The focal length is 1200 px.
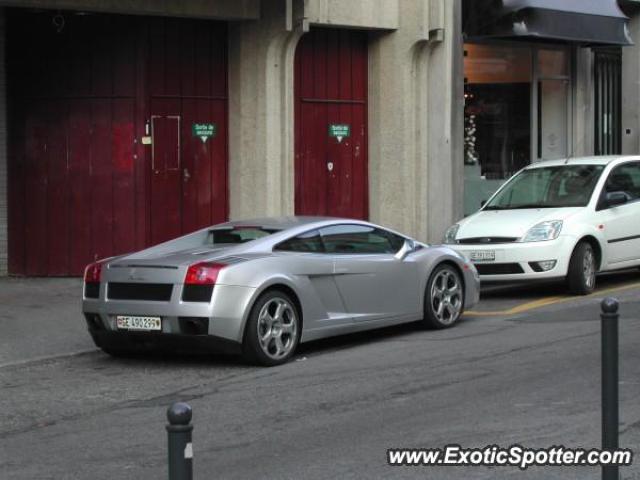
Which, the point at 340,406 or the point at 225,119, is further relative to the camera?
the point at 225,119

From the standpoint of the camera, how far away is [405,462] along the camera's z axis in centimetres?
686

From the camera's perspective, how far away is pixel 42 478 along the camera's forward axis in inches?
268

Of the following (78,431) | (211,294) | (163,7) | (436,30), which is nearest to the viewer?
(78,431)

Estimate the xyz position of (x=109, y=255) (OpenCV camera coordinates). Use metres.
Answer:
(-2.98, 0.22, 17.03)

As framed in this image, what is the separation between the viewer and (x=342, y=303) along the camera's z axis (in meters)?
11.3

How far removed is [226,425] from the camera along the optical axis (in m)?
8.13

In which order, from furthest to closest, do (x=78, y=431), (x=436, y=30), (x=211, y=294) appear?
(x=436, y=30)
(x=211, y=294)
(x=78, y=431)

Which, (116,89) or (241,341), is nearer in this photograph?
(241,341)

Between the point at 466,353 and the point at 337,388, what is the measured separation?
1.88m

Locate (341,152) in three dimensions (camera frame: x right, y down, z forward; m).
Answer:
(0.35, -1.43, 19.62)

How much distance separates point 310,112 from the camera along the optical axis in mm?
19109

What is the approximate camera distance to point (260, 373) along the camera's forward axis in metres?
10.2

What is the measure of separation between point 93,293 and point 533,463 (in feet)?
16.8

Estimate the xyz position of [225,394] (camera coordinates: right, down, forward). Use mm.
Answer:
(-727, 1189, 9266)

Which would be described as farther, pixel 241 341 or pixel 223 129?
pixel 223 129

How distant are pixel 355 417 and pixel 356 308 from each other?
3254 mm

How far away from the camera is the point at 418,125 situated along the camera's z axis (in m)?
20.2

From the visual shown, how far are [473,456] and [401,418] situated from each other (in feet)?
3.83

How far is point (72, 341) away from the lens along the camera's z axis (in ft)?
39.7

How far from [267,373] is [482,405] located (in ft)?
7.60

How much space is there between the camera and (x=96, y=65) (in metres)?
17.0

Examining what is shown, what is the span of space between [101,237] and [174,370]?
22.8 feet
